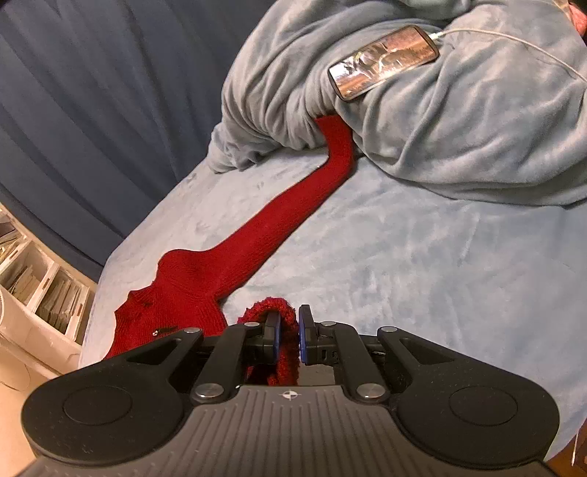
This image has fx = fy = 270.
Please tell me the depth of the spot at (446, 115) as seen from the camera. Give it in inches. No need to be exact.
10 in.

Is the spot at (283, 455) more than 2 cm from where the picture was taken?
Yes.

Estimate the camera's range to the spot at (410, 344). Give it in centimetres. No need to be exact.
8 cm.

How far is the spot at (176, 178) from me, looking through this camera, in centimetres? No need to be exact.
126 cm.

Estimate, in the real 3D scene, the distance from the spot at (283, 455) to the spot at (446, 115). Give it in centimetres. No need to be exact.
32 cm.

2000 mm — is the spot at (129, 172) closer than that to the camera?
Yes.

